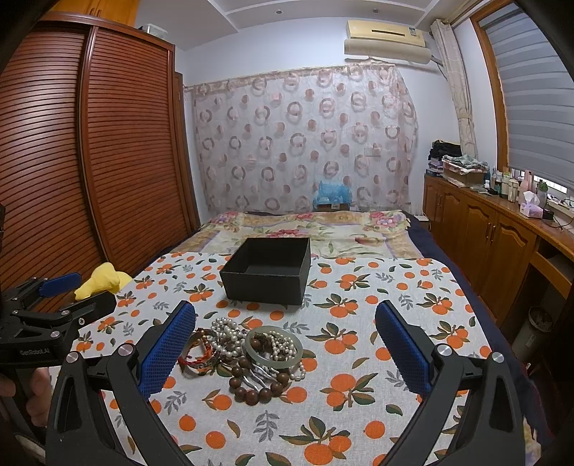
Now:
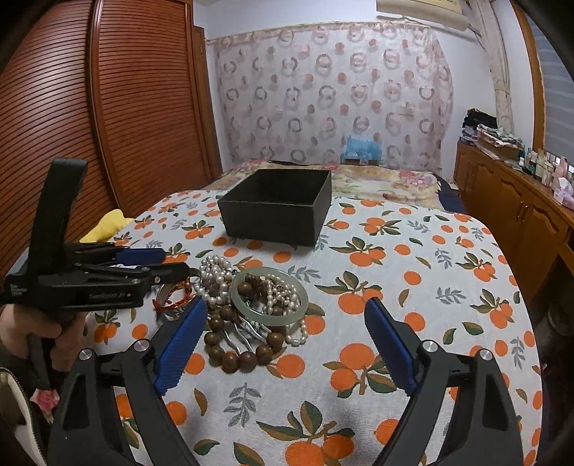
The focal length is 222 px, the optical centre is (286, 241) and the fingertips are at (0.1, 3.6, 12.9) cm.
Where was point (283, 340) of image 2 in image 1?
[288, 377]
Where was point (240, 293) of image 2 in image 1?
[253, 348]
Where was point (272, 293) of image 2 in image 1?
[275, 345]
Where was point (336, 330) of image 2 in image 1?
[325, 366]
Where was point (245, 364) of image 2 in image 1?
[264, 397]
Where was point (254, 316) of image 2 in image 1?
[265, 363]
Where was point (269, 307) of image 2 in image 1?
[275, 355]
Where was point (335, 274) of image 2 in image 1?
[320, 325]
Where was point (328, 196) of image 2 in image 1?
[308, 260]
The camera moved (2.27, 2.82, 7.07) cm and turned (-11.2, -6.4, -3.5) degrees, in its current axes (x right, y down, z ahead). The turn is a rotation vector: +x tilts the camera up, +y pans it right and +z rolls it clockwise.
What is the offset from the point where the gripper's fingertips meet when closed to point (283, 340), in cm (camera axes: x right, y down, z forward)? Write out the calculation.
Same point in image 1: (288, 377)
Lens distortion: significant, but it mostly cancels in the depth
With the camera's turn undone = (288, 377) rotated by (11.2, 6.4, 3.5) degrees = (305, 324)
Shift in x = 305 - 283 = 22 px
Pixels from centre = 305 - 286 = 19 px
Depth = (focal length × move right - pixels from centre × move ahead) / shift = (222 × 2.27 - 19 × 7.07) / 22 = (503.94 - 134.33) / 22 = 369.61 / 22 = 16.8 cm
Right of the camera ≈ -0.2 cm
Down from the camera ≈ 8.0 cm
From the fingertips = (right, down, depth) - fingertips = (-0.2, 8.0, 16.8) - (0.1, 3.6, 12.9) = (-0.3, 4.4, 3.9) cm
If I closed now, would that point be between the fingertips? no
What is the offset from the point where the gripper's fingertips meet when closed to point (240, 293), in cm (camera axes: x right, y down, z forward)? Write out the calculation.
Same point in image 1: (253, 348)
Lens distortion: too large to triangulate
Estimated depth ≈ 19.2 cm
Right of the camera ≈ -4.1 cm
Down from the camera ≈ 4.7 cm
From the fingertips = (right, down, depth) - fingertips = (-4.1, 4.7, 19.2) - (0.1, 3.6, 12.9) = (-4.2, 1.1, 6.3) cm
If I closed now, would that point be between the fingertips? no
